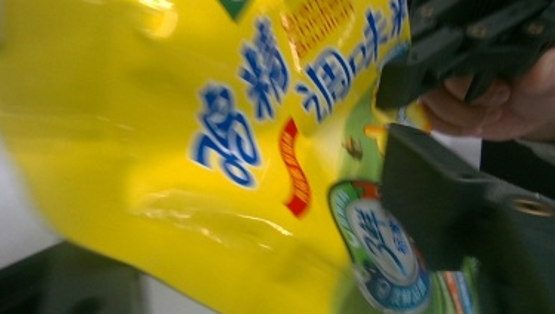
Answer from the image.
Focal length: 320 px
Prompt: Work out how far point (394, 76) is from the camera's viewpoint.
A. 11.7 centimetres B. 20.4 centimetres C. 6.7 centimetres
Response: A

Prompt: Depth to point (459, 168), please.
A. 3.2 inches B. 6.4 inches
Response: A

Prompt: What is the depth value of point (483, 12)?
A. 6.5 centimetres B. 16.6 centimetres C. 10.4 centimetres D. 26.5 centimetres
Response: B

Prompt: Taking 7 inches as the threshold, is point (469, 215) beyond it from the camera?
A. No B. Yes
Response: A

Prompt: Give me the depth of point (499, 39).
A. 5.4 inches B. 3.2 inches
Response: A

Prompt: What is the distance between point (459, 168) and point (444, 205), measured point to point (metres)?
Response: 0.011 metres.

